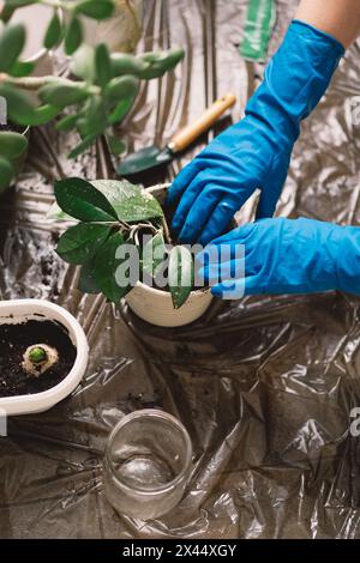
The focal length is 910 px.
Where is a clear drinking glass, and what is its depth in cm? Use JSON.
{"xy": [147, 464], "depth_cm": 99.1}
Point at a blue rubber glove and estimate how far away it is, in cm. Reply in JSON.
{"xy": [255, 140], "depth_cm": 101.2}
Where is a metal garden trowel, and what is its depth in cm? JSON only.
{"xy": [177, 140], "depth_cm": 112.9}
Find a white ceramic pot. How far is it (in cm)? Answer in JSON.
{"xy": [162, 300], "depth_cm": 96.6}
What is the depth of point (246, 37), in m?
1.246
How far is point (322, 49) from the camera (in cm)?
99.9
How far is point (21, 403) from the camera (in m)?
0.933
